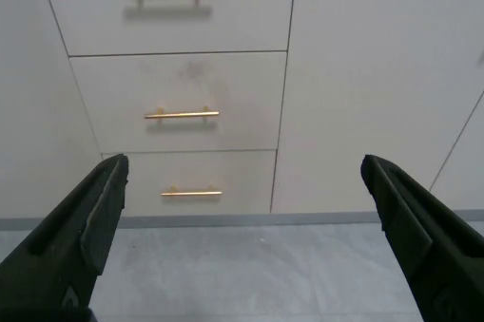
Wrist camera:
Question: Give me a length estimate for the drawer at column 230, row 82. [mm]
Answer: 405 millimetres

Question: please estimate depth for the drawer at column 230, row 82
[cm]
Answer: 61.6 centimetres

